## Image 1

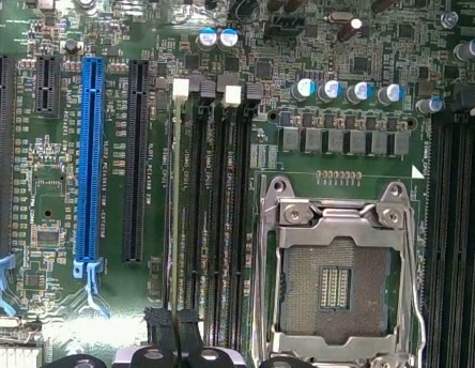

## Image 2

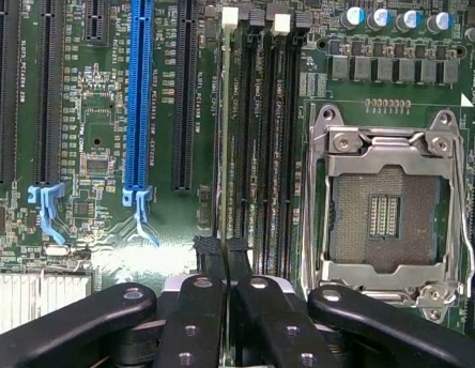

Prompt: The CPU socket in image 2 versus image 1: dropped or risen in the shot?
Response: risen

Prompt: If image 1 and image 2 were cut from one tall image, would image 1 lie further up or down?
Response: up

